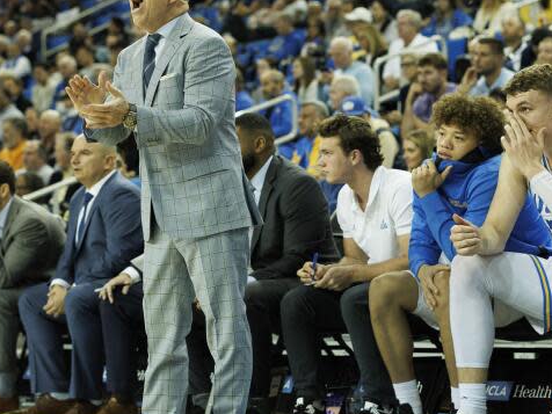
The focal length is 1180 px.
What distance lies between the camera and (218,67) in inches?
157

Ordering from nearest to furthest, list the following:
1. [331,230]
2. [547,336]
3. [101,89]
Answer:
[101,89] → [547,336] → [331,230]

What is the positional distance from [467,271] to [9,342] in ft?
9.05

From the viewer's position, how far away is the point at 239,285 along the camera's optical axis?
4070mm

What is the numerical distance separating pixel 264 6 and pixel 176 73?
31.3ft

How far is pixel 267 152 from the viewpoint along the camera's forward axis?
17.8ft

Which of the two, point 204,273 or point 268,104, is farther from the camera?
point 268,104

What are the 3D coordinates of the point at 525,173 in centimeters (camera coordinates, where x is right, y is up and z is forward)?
(87, 12, 409)

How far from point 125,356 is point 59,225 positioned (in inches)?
44.3

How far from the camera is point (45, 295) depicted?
5904mm

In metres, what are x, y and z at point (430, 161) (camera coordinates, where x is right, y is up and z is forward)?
(0.60, 0.17, 4.56)

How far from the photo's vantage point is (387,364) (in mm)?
4577

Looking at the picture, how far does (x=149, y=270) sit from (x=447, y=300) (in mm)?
1099

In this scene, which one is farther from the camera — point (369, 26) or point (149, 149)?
point (369, 26)

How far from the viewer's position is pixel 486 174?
450 centimetres

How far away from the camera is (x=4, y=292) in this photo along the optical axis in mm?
6035

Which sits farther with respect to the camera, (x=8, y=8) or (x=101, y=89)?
(x=8, y=8)

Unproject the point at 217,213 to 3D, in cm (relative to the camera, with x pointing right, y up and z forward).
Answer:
(-20, -2, 397)

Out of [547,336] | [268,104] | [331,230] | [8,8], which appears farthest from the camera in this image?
[8,8]

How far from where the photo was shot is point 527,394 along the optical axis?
4.70 m

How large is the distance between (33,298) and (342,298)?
1.88 metres

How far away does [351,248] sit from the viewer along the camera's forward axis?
17.0ft

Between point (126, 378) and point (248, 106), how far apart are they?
472cm
